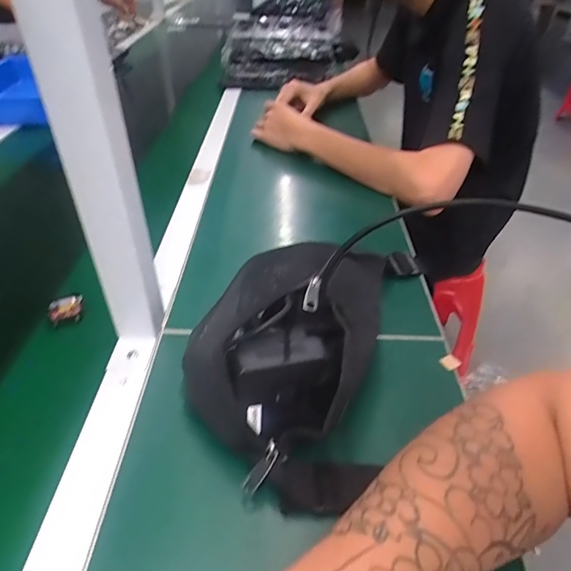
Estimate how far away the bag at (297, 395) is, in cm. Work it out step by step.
Edge pixels: (288, 245), (288, 513)
Real size: about 24.9 cm
Apparent size = 513 - 245 = 268 px
Focal length: about 450 px
Depth = focal length * real size / apparent size = 450 * 24.9 / 268 = 41.8 cm
